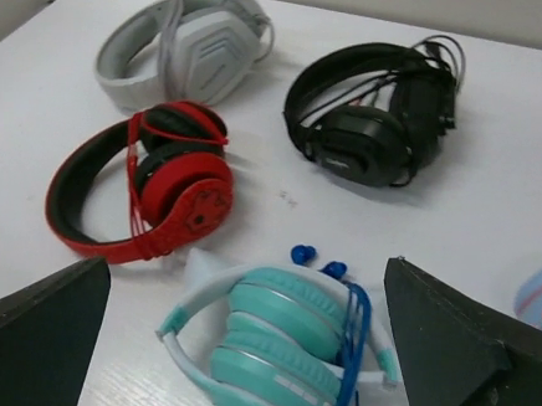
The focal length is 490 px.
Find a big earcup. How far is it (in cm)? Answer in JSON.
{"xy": [270, 371], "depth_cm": 29.5}
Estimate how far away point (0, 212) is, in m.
0.513
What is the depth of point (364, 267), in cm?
41.5
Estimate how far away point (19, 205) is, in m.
0.516
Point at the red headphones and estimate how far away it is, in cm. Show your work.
Pixel: (182, 185)
Opposite edges: (54, 230), (222, 150)
Apparent size = √((222 - 54)² + (230 - 150)²) = 186 px
Real size ≈ 16.8 cm
Depth = focal length · real size / apparent size = 490 · 16.8 / 186 = 44.3 cm
